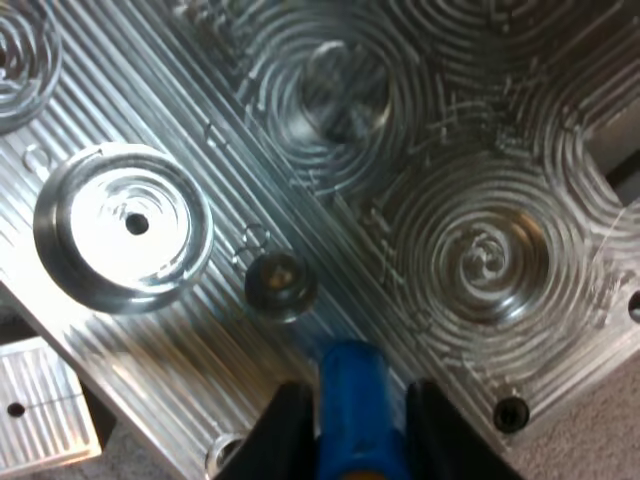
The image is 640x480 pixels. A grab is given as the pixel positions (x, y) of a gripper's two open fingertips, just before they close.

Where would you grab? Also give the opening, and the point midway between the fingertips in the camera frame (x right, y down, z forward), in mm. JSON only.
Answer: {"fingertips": [[289, 18], [372, 175]], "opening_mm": 38, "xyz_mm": [1, -33, 135]}

